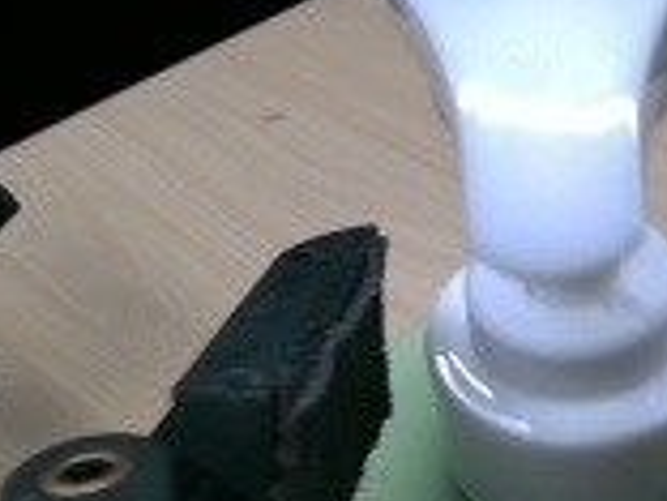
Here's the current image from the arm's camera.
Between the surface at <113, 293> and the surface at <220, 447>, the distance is 414 mm.
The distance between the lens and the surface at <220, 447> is 72 mm.
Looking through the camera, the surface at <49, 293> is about 487 mm away.
